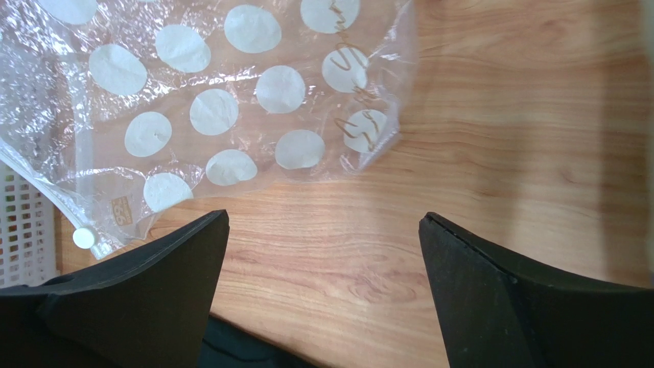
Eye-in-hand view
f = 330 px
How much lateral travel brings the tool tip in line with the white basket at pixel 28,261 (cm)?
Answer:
left 32.4 centimeters
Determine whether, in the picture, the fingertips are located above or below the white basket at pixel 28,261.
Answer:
above
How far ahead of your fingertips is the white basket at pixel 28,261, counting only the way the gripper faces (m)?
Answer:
0.079 meters
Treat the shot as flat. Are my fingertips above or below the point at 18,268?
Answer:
above
